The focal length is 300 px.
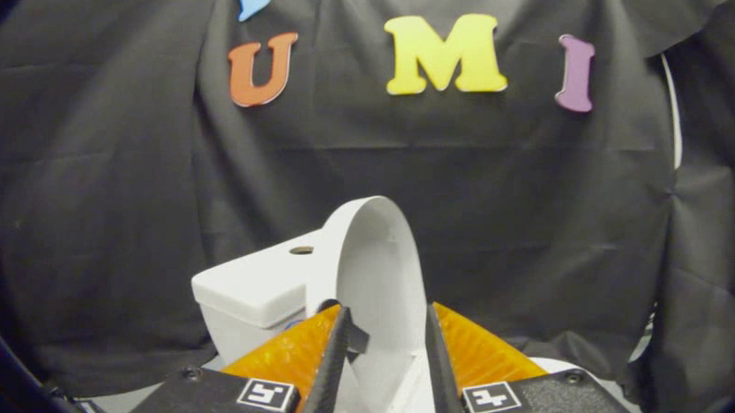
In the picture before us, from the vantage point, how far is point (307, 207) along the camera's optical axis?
113.6cm

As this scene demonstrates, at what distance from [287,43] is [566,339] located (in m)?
1.765

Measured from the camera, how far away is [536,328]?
3.167 ft

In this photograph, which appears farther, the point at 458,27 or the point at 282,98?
the point at 282,98

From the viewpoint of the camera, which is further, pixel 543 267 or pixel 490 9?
pixel 543 267

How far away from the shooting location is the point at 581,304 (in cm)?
86.1

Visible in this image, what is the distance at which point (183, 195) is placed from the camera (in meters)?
1.035

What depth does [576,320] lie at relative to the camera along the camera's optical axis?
2.869 feet

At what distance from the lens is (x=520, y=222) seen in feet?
3.035

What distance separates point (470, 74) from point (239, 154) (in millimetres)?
915

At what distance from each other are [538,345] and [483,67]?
1.240m

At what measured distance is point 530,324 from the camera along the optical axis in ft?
3.207

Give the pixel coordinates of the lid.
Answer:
(379,271)

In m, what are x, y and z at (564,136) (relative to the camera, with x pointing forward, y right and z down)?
(0.800, 0.646, -0.261)

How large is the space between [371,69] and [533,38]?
58.8 cm

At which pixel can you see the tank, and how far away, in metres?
(254, 289), 0.287 metres

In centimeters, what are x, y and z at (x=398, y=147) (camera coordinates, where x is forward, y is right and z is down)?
(98.8, 10.2, -22.9)

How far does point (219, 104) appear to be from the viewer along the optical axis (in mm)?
1037

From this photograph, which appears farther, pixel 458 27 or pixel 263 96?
pixel 263 96
